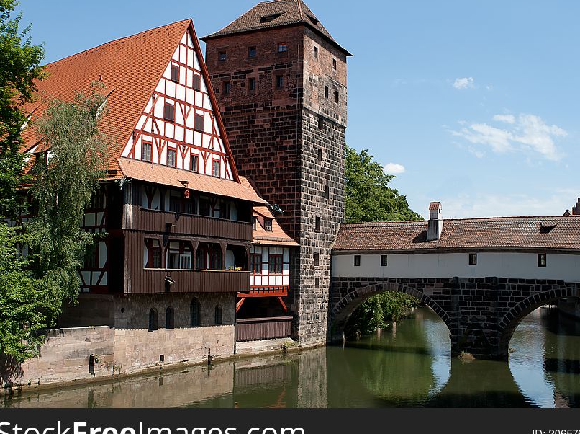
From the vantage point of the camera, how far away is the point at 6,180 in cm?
2454

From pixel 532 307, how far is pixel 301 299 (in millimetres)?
11397

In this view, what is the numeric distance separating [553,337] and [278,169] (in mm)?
22374

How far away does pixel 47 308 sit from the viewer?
982 inches

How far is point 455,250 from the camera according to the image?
113ft

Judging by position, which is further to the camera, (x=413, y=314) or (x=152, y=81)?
(x=413, y=314)

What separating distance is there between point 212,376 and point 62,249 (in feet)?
25.9

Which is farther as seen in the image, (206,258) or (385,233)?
(385,233)

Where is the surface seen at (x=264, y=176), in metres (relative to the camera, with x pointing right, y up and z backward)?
(-1.37, 2.15, -38.00)

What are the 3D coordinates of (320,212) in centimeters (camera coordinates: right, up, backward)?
(168, 26, -3874)

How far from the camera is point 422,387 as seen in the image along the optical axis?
26902 millimetres

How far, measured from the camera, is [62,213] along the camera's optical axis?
25250 millimetres

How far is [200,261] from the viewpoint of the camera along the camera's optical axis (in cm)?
3078

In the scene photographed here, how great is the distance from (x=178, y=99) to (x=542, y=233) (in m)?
18.0

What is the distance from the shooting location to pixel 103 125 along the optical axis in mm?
28140

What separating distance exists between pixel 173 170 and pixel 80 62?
8.49 m

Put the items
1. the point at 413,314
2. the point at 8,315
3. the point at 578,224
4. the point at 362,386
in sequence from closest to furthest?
the point at 8,315 → the point at 362,386 → the point at 578,224 → the point at 413,314

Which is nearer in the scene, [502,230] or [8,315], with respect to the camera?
[8,315]

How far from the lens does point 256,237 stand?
3430 cm

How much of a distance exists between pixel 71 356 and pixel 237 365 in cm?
833

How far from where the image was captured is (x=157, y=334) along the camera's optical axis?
28.5 metres

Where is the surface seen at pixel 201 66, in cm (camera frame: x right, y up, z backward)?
(-386, 657, -3101)

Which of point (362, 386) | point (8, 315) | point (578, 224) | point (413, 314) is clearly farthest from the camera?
point (413, 314)
